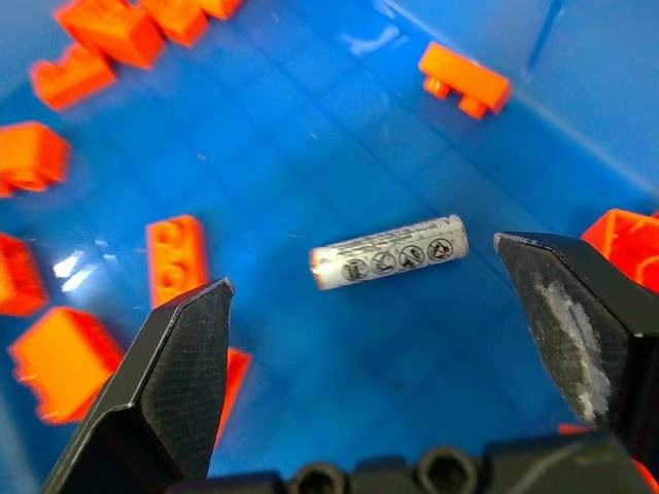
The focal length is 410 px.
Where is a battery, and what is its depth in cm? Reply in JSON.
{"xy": [436, 241], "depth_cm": 13.2}
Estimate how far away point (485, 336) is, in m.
0.131
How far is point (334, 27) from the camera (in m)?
0.186
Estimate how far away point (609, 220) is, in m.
0.120
